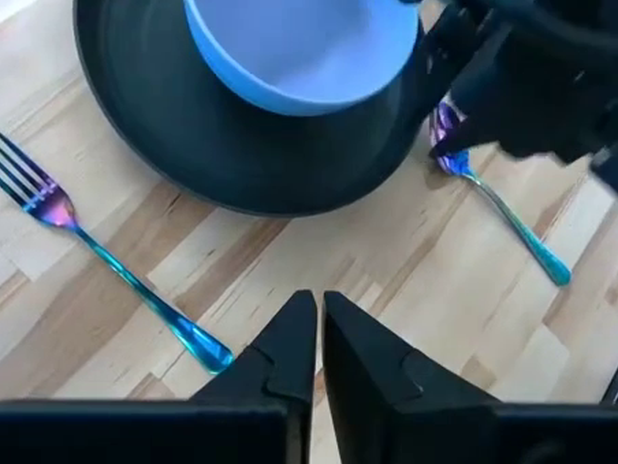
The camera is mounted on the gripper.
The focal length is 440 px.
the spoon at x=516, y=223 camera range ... 40.1 cm
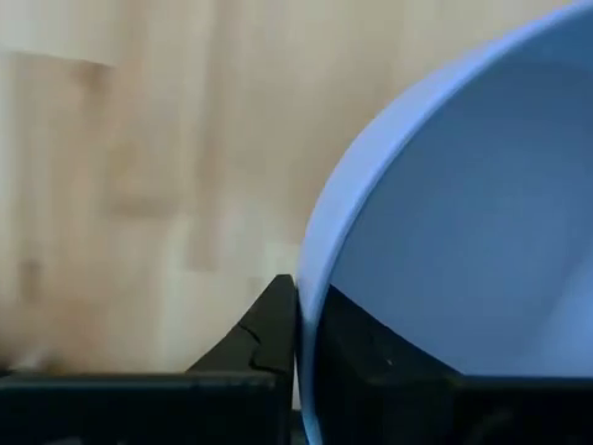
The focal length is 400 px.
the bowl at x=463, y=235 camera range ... 12.4 cm
